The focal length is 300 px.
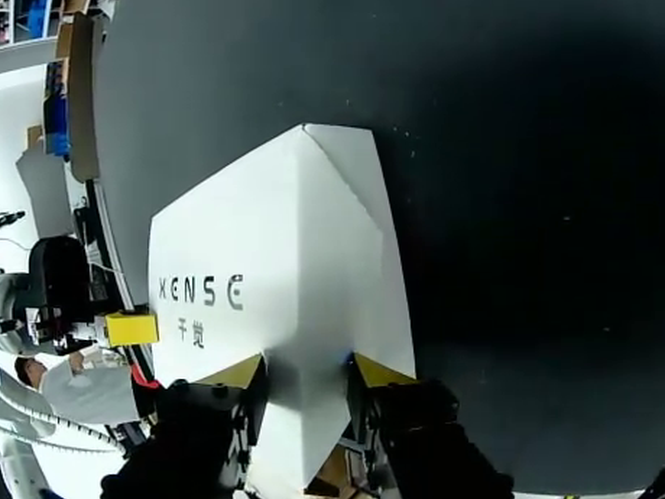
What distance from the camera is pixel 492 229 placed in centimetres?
10.7

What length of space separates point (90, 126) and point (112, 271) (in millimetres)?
984

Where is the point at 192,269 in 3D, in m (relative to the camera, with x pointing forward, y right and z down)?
(0.156, -0.077, 0.011)

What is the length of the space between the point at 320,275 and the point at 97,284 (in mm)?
1372

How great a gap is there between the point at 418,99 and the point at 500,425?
0.518 ft

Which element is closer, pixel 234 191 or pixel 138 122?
pixel 234 191

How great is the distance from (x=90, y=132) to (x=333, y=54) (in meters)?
1.91

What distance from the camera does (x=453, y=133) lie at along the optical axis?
10.6 cm

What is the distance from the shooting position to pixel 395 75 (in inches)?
4.46

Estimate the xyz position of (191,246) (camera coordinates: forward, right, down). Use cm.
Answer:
(15.9, -7.9, -0.2)

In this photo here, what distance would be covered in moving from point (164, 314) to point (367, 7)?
229 mm

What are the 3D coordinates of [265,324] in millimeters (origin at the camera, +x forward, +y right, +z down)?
(108, -25, 28)

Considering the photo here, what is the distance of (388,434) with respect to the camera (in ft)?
0.21

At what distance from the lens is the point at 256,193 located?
11.5cm

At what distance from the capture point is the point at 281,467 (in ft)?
0.32

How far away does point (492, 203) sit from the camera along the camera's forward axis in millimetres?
104

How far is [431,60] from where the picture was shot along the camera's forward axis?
0.10 metres

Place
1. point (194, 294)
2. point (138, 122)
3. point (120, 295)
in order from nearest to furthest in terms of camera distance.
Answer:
point (194, 294)
point (138, 122)
point (120, 295)

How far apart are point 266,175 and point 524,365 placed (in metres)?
0.13

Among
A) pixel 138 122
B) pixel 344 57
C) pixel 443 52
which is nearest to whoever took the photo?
pixel 443 52

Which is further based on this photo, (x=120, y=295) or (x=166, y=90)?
(x=120, y=295)

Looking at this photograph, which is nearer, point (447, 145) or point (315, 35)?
point (447, 145)

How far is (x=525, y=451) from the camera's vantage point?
4.31 inches
